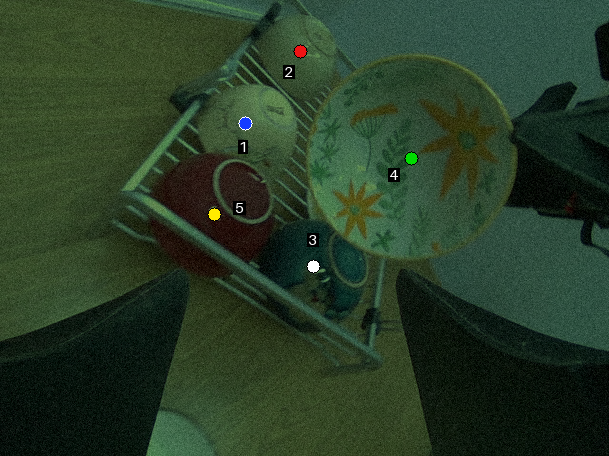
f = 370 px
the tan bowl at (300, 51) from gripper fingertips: 414 millimeters
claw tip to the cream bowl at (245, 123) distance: 257 millimeters
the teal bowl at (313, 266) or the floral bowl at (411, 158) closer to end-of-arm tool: The floral bowl
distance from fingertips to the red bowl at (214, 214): 159 millimeters
